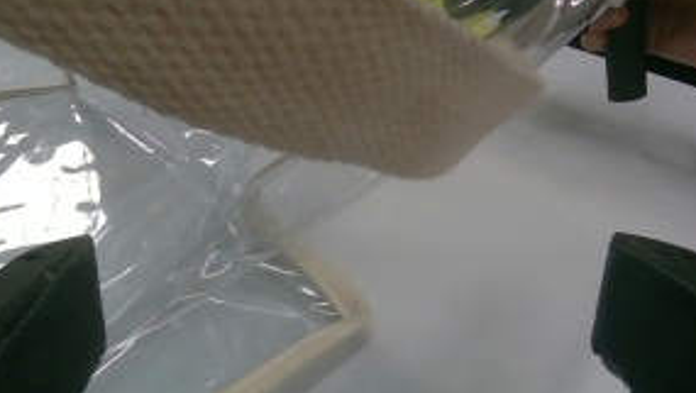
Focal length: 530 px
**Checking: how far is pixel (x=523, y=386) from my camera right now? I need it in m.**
Roughly 0.191 m

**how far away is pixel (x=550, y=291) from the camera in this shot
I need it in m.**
Roughly 0.240 m

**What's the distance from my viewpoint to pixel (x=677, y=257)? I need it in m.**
Roughly 0.087 m

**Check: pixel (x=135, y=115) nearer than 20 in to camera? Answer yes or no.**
Yes

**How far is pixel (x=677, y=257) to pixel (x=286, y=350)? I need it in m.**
Roughly 0.117 m

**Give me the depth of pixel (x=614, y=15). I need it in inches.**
Roughly 14.3 in

